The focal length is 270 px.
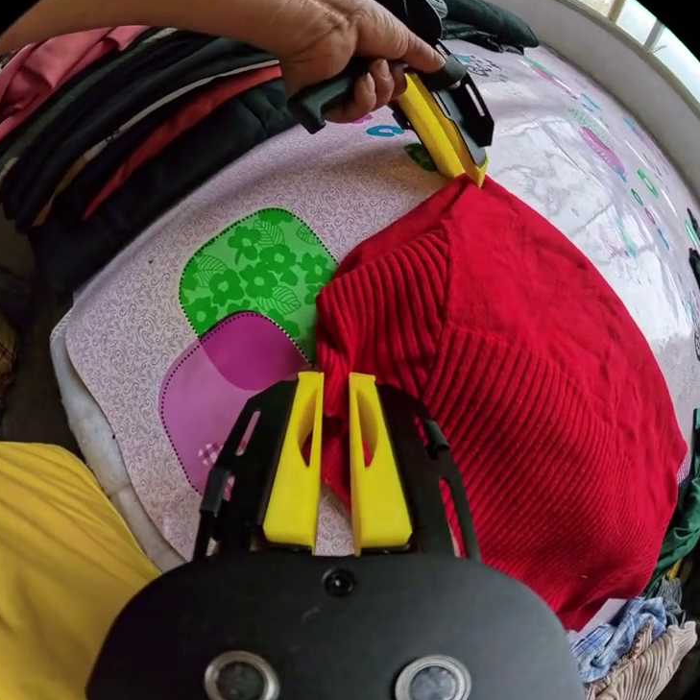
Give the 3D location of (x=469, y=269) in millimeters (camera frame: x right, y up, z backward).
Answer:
(93, 63, -196)

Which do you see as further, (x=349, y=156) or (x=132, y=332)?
(x=349, y=156)

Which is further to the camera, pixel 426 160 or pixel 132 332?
pixel 426 160

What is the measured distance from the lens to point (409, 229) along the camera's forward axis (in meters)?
0.226

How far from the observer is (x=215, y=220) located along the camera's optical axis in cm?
22.0

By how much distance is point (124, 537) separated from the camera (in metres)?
0.154

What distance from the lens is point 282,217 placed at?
0.747 ft

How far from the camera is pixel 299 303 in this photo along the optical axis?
22.1 cm

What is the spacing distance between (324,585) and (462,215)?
0.270 m

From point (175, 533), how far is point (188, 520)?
0.072 feet

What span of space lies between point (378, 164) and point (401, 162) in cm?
2.6

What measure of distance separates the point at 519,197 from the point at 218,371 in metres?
0.381

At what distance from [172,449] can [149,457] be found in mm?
27

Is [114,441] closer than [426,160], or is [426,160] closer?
[114,441]

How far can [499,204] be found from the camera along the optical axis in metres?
0.238

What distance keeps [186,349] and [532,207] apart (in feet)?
1.340

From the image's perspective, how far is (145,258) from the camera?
0.208 metres

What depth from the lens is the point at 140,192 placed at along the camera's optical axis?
218 mm

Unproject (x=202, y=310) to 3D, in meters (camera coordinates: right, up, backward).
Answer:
(-0.127, 0.036, -0.211)

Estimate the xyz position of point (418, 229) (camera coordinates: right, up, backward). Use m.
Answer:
(0.061, 0.106, -0.224)

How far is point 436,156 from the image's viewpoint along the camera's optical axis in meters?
0.233
